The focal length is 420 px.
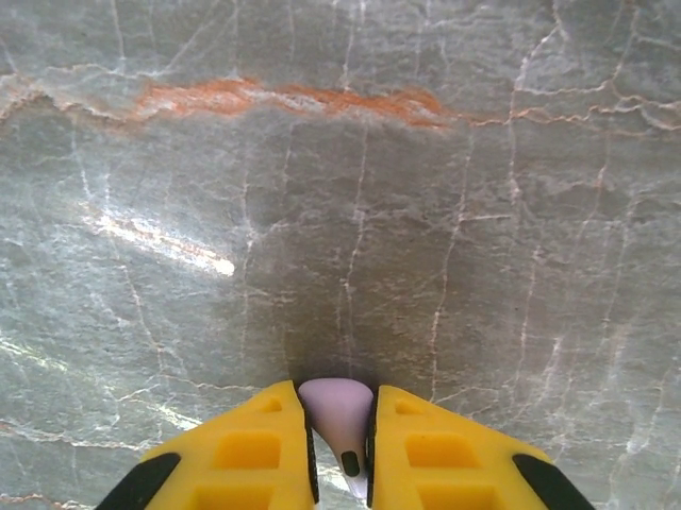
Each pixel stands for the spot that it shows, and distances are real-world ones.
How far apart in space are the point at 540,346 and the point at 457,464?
33mm

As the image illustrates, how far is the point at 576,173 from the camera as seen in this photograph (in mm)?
75

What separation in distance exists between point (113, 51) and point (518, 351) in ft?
0.314

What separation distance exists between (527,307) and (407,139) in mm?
42

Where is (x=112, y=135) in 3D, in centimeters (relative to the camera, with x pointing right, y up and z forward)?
(-4.2, 2.1, 7.4)

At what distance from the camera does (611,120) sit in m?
0.071

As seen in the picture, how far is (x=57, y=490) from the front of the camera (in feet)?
0.349

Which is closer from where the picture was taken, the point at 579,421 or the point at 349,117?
the point at 349,117

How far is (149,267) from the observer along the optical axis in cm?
8.3

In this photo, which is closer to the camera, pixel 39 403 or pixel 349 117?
pixel 349 117

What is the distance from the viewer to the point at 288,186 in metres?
0.077

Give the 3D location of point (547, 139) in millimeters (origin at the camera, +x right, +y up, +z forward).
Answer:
(36, 20, 73)

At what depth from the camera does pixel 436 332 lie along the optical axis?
0.286 feet

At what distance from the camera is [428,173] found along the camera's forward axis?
7.5 cm

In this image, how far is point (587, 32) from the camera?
0.067m

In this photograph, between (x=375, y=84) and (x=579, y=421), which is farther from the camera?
(x=579, y=421)

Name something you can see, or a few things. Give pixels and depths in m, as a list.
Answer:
- desk (426, 213): 0.078 m

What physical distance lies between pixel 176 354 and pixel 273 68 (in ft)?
0.205
